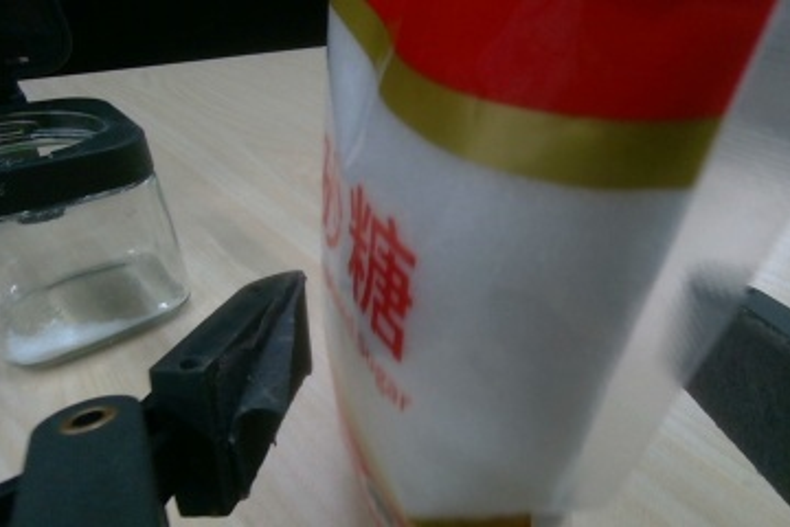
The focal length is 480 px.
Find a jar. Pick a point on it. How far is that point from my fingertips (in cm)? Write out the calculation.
Where the fingertips would meet: at (484, 291), depth: about 11.2 cm
Jar: at (77, 253), depth: about 18.1 cm
Ahead = object depth - fingertip depth = 18.1 - 11.2 = 6.9 cm
Right of the fingertips: about -15.0 cm
Down from the fingertips: about -1.0 cm
Straight-line distance = sqrt(ahead^2 + right^2 + down^2) = sqrt(6.9^2 + (-15.0)^2 + (-1.0)^2) = 16.5 cm
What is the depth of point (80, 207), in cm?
17.1
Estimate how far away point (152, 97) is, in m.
0.462
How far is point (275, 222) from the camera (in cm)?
29.1
